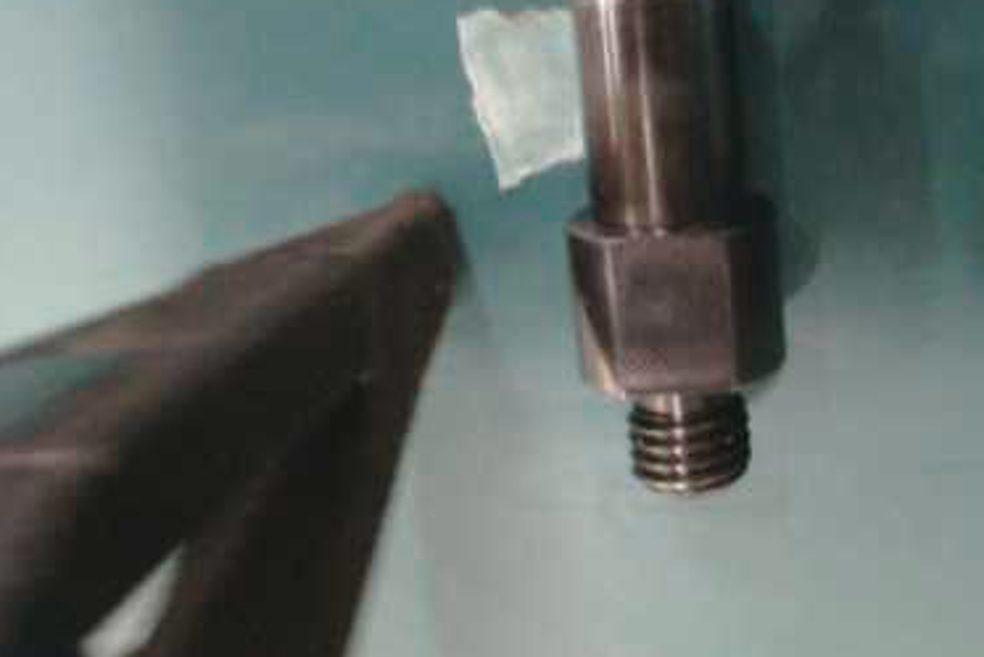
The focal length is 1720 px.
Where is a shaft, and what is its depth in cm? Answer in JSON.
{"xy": [660, 193], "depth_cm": 14.6}
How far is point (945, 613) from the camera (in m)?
0.18
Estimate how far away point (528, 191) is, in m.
0.16
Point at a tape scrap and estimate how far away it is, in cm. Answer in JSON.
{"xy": [521, 93], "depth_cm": 15.8}
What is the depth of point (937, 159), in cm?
16.0
